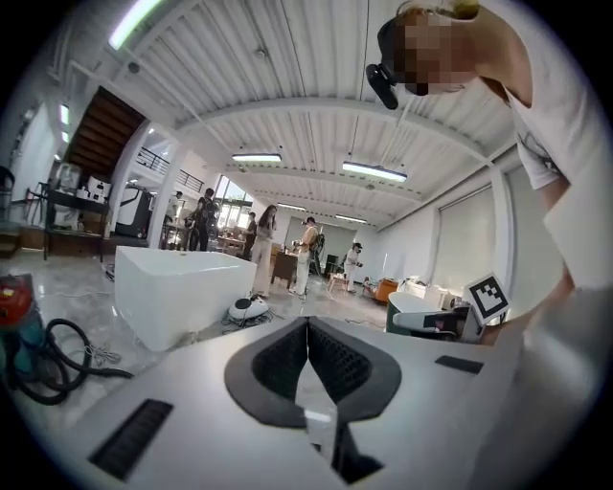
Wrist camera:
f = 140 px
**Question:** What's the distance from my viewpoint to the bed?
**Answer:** I can't find the bed in this picture.

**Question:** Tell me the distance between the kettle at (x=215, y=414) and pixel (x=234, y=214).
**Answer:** This image doesn't seem to have a kettle in it.

